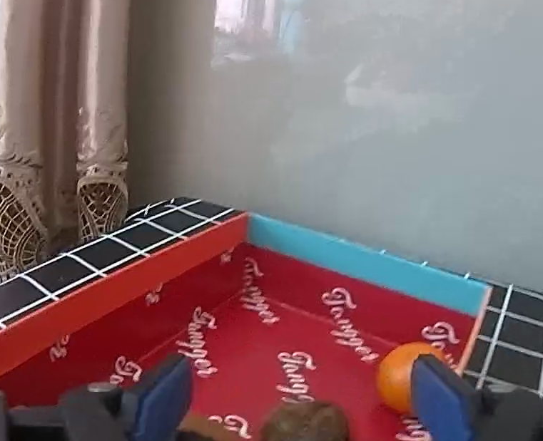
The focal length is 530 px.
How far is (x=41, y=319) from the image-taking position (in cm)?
22.2

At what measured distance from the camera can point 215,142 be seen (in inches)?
23.11

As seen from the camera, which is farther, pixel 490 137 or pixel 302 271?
pixel 490 137

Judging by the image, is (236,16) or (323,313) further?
(236,16)

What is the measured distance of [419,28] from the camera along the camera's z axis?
1.471ft

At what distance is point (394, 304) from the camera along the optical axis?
1.050 feet

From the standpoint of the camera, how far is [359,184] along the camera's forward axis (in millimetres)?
516

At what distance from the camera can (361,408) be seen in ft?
0.87

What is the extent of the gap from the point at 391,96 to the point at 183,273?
0.28 metres

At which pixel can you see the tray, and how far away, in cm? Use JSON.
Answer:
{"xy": [88, 324], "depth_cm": 24.9}

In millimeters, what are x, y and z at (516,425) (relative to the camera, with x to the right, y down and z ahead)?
(38, 32, 73)

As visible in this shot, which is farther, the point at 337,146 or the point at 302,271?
the point at 337,146

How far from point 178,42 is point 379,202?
0.29 meters

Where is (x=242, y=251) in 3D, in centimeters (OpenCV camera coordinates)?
(-2.0, 2.1, 36.0)

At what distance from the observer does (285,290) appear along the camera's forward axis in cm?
35.7

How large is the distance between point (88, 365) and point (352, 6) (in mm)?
393

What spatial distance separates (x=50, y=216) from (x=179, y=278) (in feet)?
1.10

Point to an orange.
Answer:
(398, 374)

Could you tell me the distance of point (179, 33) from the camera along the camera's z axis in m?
0.57
